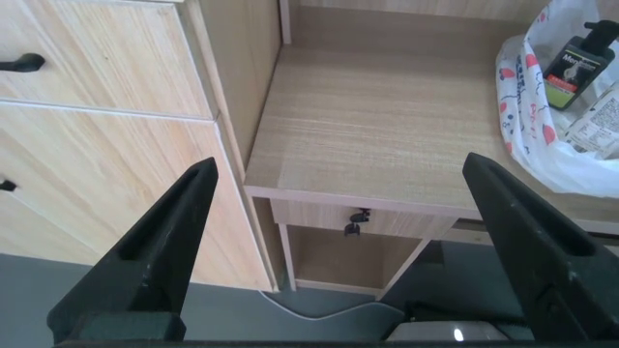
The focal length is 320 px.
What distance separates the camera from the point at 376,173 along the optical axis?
438 millimetres

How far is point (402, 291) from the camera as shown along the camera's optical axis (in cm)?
101.1

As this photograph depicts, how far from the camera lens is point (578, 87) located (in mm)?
471

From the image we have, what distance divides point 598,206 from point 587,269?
46.6 cm

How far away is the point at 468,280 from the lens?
1.03 metres

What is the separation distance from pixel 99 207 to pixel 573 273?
25.96 inches

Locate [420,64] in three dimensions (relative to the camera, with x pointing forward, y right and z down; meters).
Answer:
(0.570, 0.200, -0.208)

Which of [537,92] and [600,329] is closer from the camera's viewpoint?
[600,329]

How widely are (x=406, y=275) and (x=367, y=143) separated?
718mm

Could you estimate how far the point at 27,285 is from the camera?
1046 mm

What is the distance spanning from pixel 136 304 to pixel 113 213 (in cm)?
60.6

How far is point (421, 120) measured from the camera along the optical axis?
494mm

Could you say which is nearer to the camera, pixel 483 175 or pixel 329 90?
pixel 483 175

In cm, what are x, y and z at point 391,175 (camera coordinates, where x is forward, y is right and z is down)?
(43.7, 11.3, -0.7)

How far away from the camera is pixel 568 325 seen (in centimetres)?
7.6

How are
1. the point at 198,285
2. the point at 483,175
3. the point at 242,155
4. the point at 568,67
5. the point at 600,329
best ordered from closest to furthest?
the point at 600,329 → the point at 483,175 → the point at 242,155 → the point at 568,67 → the point at 198,285

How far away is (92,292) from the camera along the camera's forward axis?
7.3 centimetres

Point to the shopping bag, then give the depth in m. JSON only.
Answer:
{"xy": [542, 145], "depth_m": 0.401}
